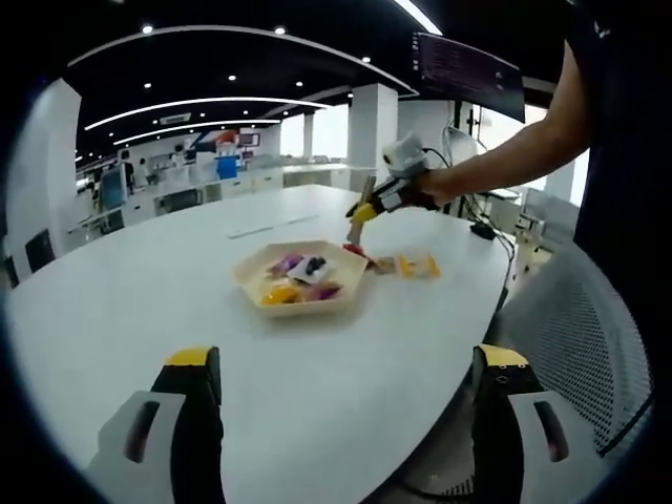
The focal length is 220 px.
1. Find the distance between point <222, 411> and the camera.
15.0 cm
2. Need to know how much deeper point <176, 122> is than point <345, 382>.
376.3 cm
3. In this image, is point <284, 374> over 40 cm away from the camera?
no
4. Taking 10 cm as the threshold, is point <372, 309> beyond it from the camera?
yes
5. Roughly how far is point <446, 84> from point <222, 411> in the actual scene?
113.8 cm
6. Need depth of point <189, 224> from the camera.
66.2 cm
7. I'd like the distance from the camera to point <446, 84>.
65.0 cm
